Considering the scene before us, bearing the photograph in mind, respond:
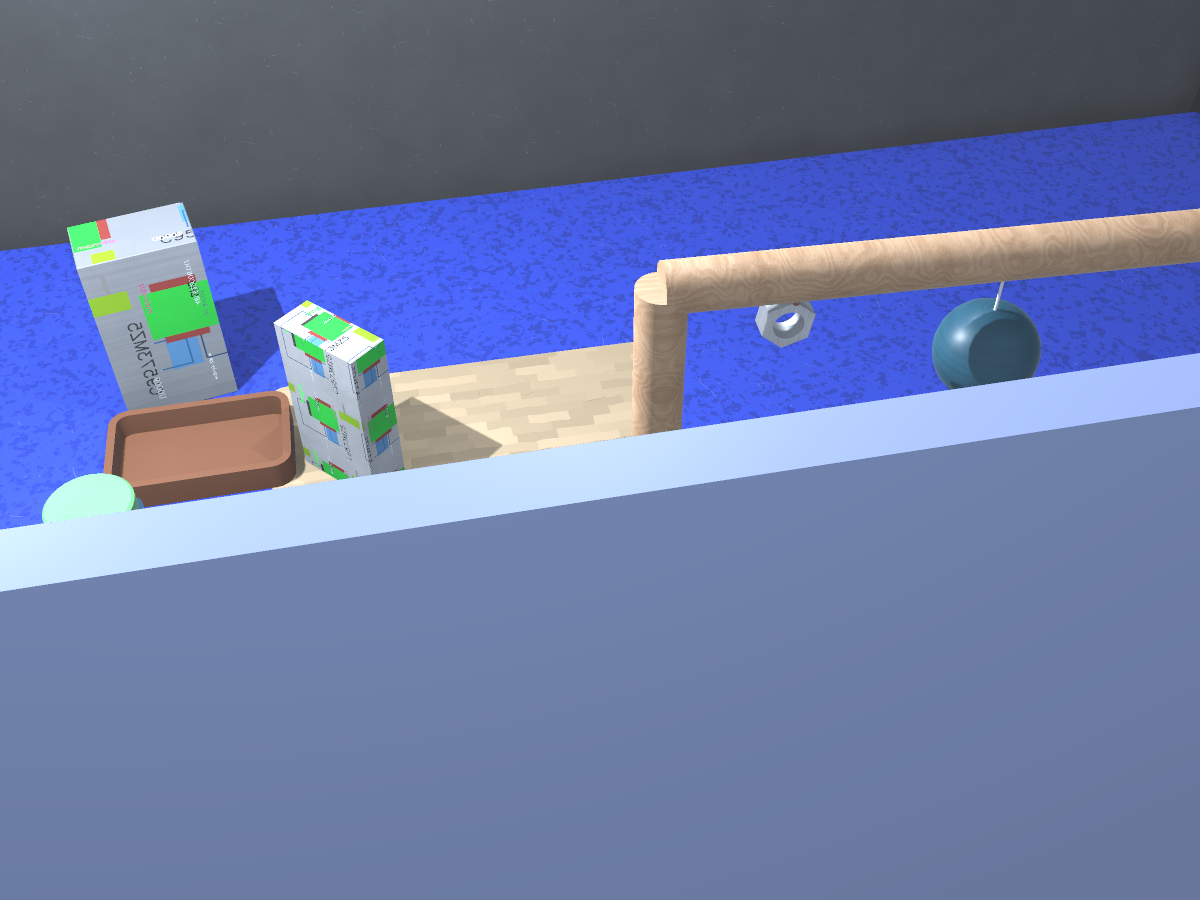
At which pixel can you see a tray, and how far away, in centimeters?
(203, 447), 112.3 centimeters

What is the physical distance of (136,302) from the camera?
1.08 metres

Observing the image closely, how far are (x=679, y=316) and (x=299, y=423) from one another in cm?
55.6

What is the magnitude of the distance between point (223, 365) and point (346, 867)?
0.83 meters

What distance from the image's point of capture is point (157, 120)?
1302 mm

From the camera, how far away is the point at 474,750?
36.6 centimetres

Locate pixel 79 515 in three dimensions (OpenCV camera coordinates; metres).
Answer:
(-0.385, 0.048, 0.920)

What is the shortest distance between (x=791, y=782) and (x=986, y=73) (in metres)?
1.25

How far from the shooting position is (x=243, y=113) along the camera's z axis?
1316 millimetres

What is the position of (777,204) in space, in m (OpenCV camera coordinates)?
(0.201, -0.278, 1.409)

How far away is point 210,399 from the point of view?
3.726 ft

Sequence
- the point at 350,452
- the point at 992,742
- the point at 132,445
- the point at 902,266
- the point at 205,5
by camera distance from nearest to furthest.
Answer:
1. the point at 992,742
2. the point at 902,266
3. the point at 350,452
4. the point at 132,445
5. the point at 205,5

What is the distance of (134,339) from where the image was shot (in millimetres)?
1101

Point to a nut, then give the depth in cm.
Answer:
(788,328), 65.3 cm

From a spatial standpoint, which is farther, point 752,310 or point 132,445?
point 752,310

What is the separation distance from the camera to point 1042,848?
49.6cm

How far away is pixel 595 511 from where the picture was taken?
306mm

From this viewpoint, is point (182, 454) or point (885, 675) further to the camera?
point (182, 454)

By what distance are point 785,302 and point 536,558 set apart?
0.34m
